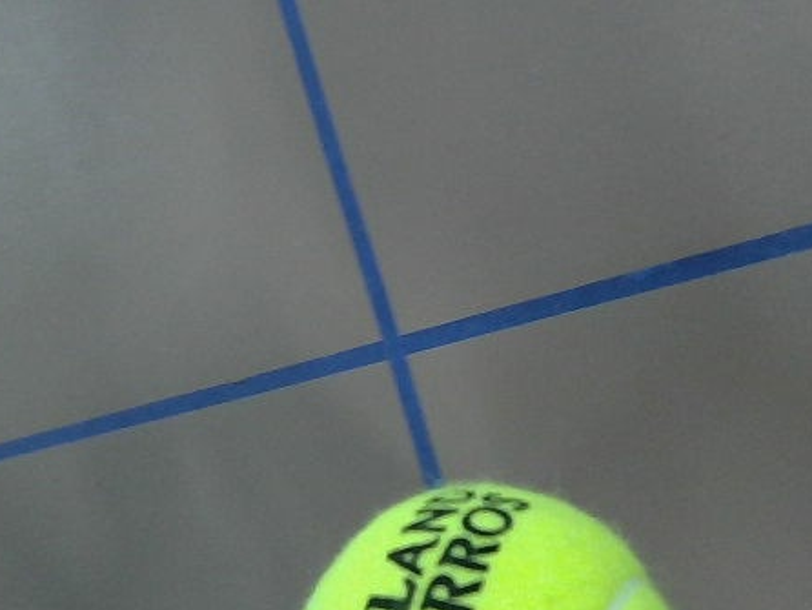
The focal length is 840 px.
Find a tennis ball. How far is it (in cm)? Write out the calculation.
Pixel: (470, 576)
Endpoints: (324, 575), (645, 575)
Size in pixels = 645 - 324 = 321 px
Real size ≈ 5.1 cm
Depth = focal length × real size / size in pixels = 840 × 5.1 / 321 = 13.3 cm
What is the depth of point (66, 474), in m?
0.560
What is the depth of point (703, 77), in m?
0.378
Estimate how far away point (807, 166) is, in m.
0.361
